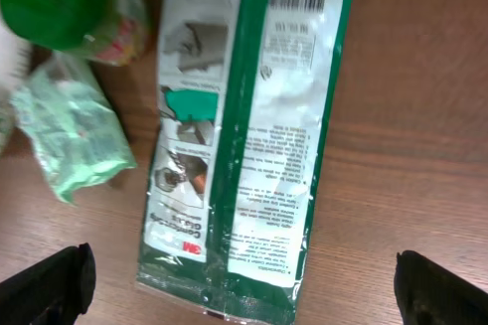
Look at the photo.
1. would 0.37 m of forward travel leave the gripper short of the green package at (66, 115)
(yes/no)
no
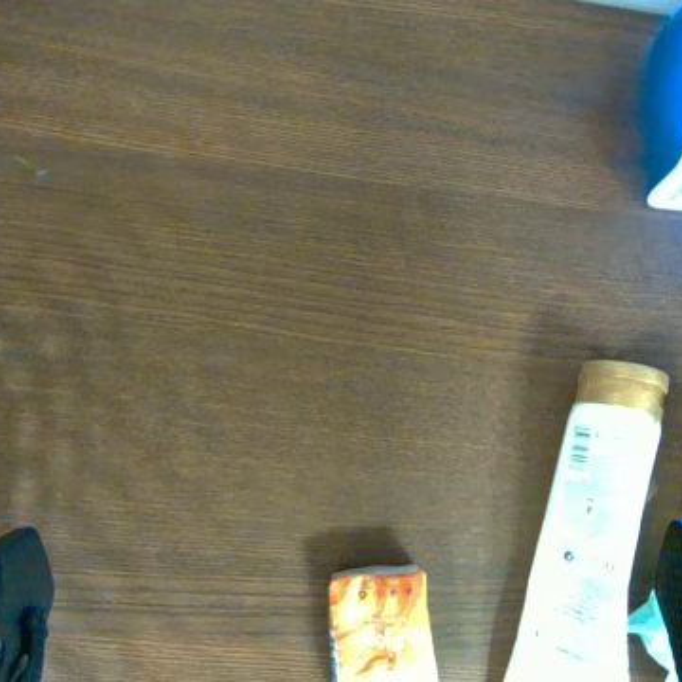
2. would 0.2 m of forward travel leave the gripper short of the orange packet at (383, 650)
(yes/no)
no
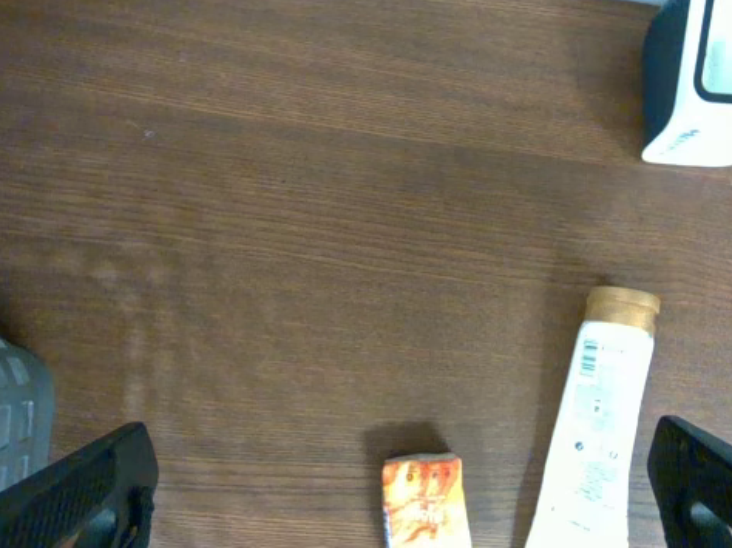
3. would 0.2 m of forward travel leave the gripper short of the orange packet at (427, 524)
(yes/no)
no
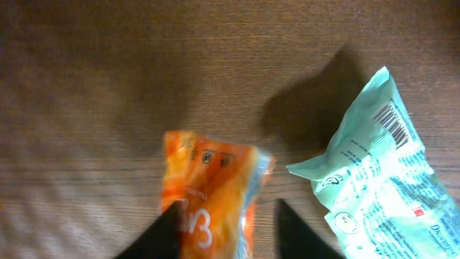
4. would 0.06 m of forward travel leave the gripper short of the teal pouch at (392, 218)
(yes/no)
no
